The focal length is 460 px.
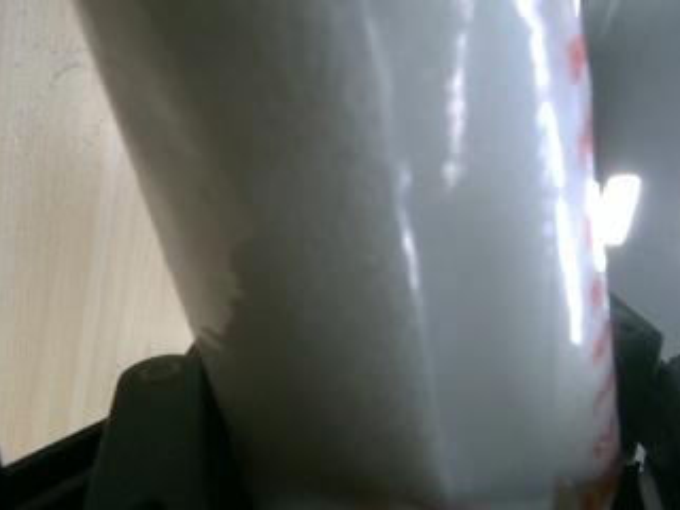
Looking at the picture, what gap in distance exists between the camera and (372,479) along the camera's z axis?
62 mm

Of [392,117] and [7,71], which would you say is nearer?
[392,117]

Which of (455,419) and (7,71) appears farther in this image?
(7,71)

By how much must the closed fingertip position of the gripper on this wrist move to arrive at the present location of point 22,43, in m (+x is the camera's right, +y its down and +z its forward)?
(-0.139, -0.090, 0.075)

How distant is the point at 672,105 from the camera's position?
167.4cm

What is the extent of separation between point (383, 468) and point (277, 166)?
42mm

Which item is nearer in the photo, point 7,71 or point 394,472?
point 394,472

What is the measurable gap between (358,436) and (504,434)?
2.0 centimetres

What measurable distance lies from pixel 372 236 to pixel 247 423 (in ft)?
0.111

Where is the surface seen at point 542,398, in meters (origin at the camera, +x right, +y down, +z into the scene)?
(0.028, 0.019, 0.061)

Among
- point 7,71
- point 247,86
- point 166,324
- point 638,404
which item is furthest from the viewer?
point 166,324

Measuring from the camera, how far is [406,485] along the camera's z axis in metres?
0.062

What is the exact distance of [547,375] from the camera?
0.060m

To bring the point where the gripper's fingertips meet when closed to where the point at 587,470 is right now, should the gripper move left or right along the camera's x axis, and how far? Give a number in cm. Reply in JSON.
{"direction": "right", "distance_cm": 2.2}

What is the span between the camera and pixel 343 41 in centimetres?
4.4

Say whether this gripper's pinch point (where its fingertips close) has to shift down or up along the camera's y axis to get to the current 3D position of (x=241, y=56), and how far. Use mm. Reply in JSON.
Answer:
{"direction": "up", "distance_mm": 26}

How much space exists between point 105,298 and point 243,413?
0.242m

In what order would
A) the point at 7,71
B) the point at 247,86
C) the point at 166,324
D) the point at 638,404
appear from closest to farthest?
the point at 247,86 < the point at 638,404 < the point at 7,71 < the point at 166,324

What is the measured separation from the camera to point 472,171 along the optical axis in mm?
51

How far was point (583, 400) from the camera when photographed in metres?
0.063

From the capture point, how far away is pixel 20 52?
0.614 ft

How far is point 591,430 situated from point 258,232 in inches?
2.14

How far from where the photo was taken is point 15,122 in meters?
0.194

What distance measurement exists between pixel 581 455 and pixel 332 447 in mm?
36

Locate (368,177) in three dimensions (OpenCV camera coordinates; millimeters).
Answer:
(3, -8, 50)

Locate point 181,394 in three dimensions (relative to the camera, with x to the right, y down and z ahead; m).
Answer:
(-0.023, 0.021, 0.070)

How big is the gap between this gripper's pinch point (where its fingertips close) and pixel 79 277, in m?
0.208
